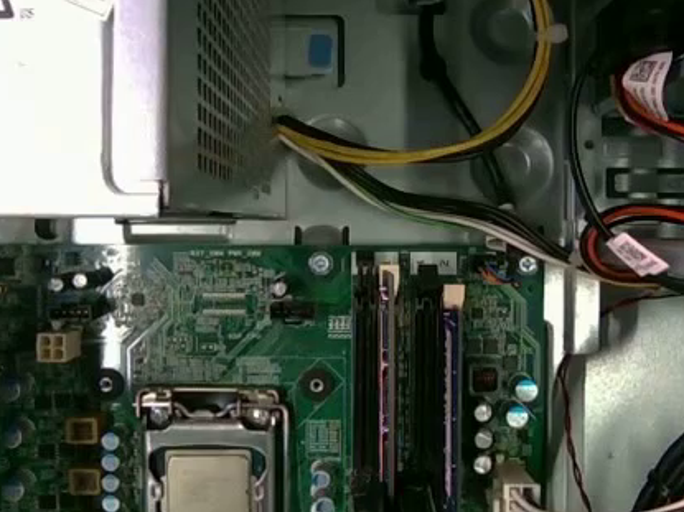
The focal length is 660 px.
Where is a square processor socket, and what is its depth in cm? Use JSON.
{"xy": [206, 504], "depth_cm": 22.8}
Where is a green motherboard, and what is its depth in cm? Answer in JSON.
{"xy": [63, 379], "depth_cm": 23.3}
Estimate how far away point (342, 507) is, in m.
0.230
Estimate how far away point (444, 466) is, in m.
0.218
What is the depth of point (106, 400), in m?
0.232
